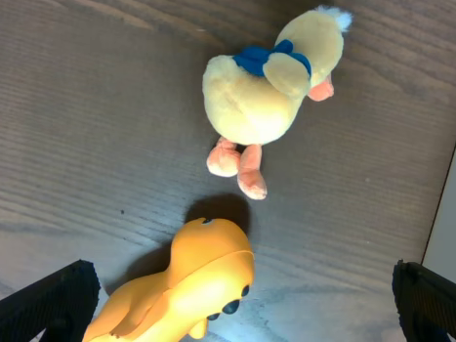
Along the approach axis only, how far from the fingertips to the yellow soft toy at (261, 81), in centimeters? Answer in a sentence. The gripper's remaining advance to be level with the yellow soft toy at (261, 81) is 13.9cm.
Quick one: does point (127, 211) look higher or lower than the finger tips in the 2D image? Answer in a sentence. In the 2D image, point (127, 211) appears higher than the finger tips.
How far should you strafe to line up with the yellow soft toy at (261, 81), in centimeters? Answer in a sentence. The lateral offset of the yellow soft toy at (261, 81) from the gripper fingertips is 1.2cm right.
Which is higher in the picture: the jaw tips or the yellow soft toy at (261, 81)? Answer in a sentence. In the picture, the yellow soft toy at (261, 81) appears higher than the jaw tips.
